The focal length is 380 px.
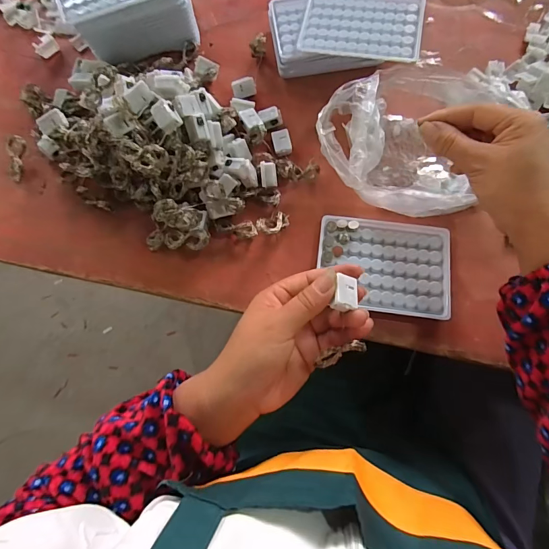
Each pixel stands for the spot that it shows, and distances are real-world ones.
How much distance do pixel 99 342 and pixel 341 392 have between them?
67.8cm

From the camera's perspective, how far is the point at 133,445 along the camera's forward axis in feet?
0.96

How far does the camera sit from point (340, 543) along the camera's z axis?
23.6 cm

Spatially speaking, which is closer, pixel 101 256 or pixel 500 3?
pixel 101 256

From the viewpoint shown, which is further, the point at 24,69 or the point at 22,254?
the point at 24,69

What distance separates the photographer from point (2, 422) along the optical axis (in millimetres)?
869

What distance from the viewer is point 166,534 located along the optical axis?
0.707ft

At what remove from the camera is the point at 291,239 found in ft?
1.30

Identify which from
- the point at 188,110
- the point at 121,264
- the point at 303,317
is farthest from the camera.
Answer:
the point at 121,264

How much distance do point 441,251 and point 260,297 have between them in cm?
19.5

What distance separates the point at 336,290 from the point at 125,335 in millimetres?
759

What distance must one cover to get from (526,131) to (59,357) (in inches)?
38.72

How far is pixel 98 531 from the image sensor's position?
9.77 inches

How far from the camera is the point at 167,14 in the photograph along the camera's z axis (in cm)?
42.2

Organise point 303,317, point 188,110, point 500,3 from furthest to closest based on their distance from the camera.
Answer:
point 500,3 > point 188,110 > point 303,317

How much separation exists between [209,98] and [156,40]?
142 millimetres

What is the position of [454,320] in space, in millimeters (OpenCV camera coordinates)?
(177, 44, 366)

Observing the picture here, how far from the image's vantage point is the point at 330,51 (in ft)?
1.29

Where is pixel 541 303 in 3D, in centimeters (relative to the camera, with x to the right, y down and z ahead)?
(18.2, 1.9, 25.4)

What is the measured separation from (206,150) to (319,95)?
171 mm

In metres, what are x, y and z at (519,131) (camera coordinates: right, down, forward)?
(0.180, -0.106, 0.265)

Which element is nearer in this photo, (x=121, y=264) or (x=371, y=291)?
(x=371, y=291)

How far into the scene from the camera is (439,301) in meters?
0.36
